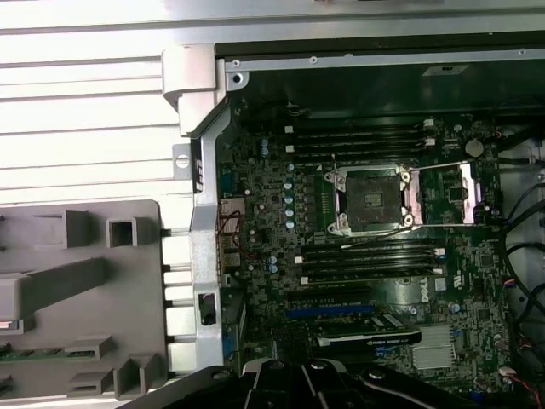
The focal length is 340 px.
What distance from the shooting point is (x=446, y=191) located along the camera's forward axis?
36.7 centimetres

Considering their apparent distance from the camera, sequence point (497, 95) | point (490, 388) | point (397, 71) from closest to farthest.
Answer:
point (397, 71), point (497, 95), point (490, 388)

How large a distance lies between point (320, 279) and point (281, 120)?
6.81 inches

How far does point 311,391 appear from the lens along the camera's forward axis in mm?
101

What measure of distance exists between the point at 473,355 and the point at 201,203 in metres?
0.340

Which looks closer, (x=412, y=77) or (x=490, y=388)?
(x=412, y=77)

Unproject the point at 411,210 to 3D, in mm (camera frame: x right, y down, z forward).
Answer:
(149, 2, 357)

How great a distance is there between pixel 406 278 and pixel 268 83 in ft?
0.821

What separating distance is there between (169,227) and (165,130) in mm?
109

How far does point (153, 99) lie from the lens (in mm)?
384

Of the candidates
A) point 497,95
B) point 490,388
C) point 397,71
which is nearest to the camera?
point 397,71

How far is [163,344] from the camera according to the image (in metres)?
0.370

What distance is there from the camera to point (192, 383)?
0.097 meters

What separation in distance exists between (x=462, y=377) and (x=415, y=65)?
331mm

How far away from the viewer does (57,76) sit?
38.2 cm

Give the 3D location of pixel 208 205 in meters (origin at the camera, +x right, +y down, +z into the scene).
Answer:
(-0.042, -0.001, 0.225)

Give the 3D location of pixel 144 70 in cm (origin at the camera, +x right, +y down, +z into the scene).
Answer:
(-14.5, -15.8, 38.4)

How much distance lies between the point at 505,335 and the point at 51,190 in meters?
0.528

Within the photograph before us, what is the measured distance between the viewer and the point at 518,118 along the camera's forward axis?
38.6cm

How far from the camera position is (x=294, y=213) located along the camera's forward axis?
360 mm

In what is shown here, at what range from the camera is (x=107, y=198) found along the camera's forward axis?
38.0cm

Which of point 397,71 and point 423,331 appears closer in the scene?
point 397,71
